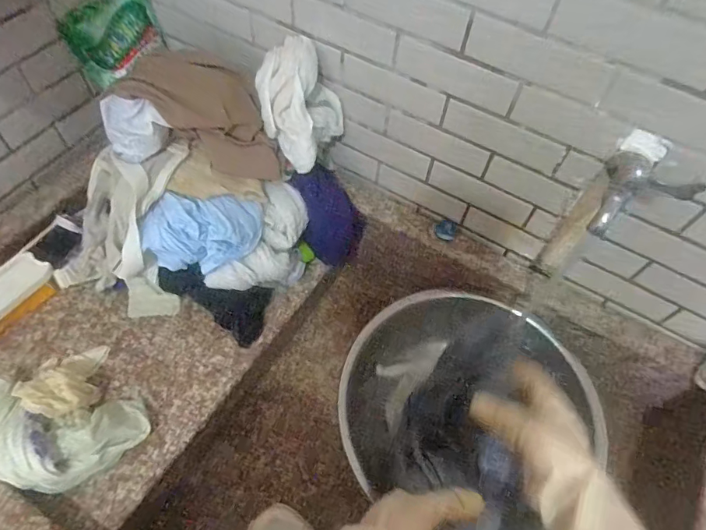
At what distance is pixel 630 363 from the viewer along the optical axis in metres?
0.676

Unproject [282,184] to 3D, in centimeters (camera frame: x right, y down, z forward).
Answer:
(-10.2, -11.6, 64.3)

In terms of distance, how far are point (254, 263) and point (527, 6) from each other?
0.436 metres

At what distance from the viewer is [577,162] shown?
510 millimetres

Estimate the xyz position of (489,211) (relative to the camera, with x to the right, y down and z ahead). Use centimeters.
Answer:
(19.5, -7.6, 64.1)

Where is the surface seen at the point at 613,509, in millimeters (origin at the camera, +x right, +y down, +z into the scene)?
(199, 186, 339)

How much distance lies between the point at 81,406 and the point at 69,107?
18.43 inches

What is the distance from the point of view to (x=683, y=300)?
571 millimetres

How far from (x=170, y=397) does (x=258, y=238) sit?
236mm

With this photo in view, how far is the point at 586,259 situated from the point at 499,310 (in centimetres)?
16.3

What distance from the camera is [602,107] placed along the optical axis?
454 mm

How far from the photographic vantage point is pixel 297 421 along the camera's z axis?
2.326ft

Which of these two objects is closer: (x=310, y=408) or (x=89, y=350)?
(x=89, y=350)

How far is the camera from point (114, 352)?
60.6 centimetres

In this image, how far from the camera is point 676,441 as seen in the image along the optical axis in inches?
25.13

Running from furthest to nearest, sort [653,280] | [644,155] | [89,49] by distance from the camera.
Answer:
1. [89,49]
2. [653,280]
3. [644,155]

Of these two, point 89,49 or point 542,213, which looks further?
point 89,49

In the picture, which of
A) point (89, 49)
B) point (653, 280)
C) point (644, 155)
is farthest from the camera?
point (89, 49)

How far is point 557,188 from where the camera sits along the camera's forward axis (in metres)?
0.548

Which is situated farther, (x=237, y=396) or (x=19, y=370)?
(x=237, y=396)

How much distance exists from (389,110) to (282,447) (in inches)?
20.54

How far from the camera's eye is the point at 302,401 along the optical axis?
0.725 metres

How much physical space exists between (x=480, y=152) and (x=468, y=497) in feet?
1.311
